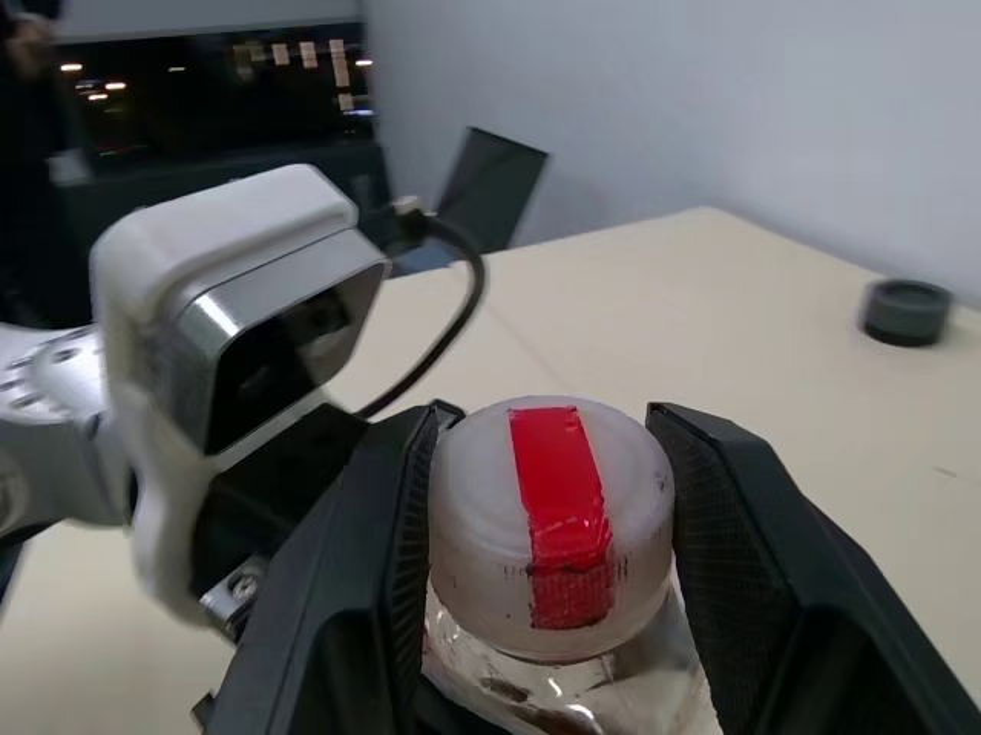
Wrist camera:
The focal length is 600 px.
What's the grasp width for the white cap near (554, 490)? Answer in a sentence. The true width of the white cap near (554, 490) is 33 mm.
